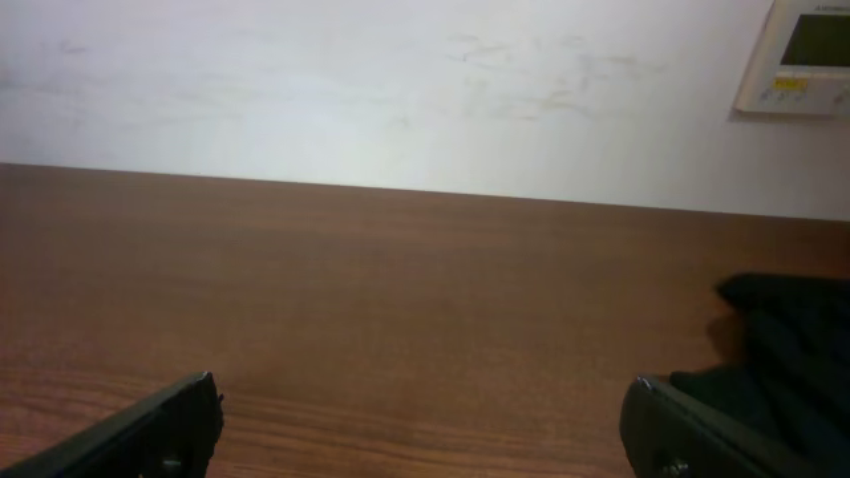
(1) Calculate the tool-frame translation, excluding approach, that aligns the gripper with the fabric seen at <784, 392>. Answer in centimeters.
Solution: It's 25.2 centimeters right and 15.1 centimeters down in the gripper's frame.
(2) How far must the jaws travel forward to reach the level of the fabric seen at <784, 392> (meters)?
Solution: Around 0.156 meters to go.
